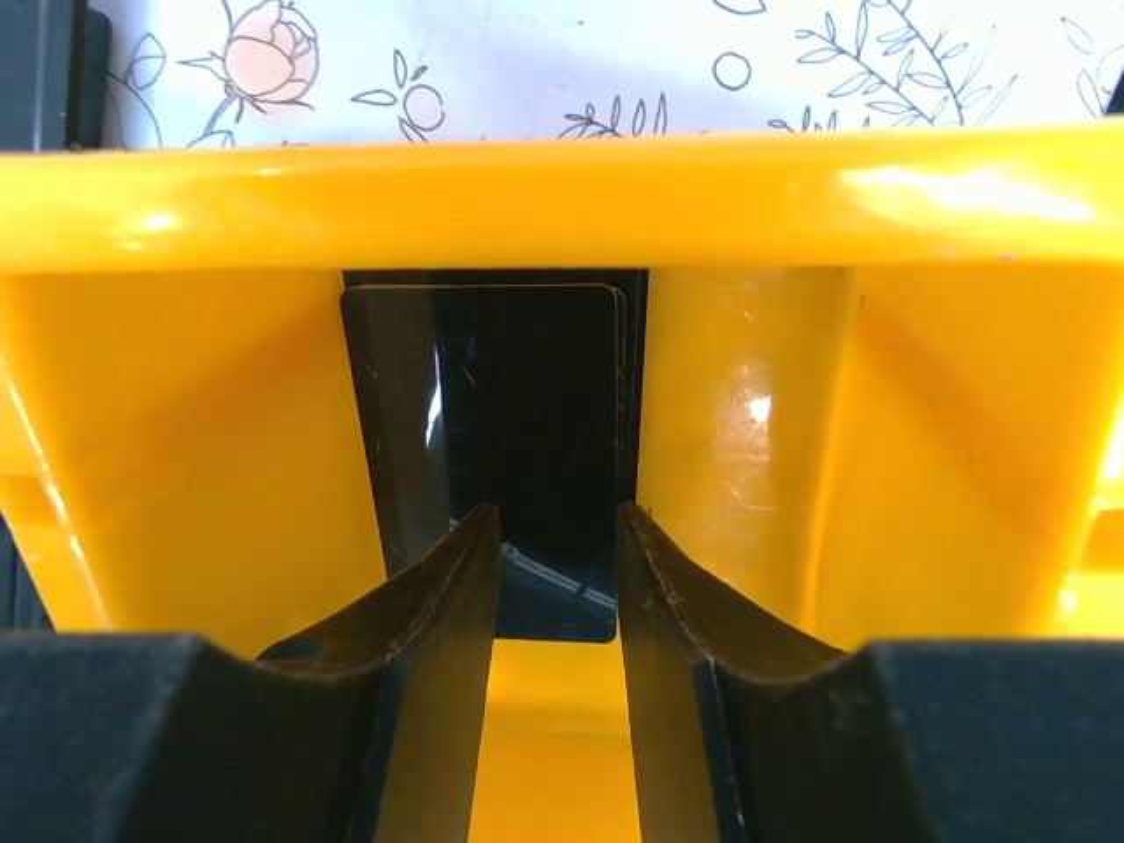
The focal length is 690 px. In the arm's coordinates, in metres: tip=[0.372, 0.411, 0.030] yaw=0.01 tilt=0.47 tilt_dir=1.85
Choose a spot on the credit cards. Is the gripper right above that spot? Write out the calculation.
Credit cards: pixel (455, 394)
Going straight down, the gripper lands at: (560, 505)
Gap right in the image ≈ -0.023 m
Gap up in the image ≈ 0.025 m
Image right, in the arm's axes = (cos(yaw), sin(yaw)) = (cos(0.01), sin(0.01)) = (1.000, 0.010)
Image up, in the arm's axes = (-sin(yaw), cos(yaw)) = (-0.010, 1.000)
Move = gap right × image right + gap up × image up = -0.023 × (1.000, 0.010) + 0.025 × (-0.010, 1.000) = (-0.023, 0.025) m
Goal = tip + move = (0.372, 0.411) + (-0.023, 0.025) = (0.349, 0.436) m
Length of the move = √((-0.023)² + 0.025²) = 0.034 m
Lined up (within 0.02 m)? 0.034 ≥ 0.02, so no
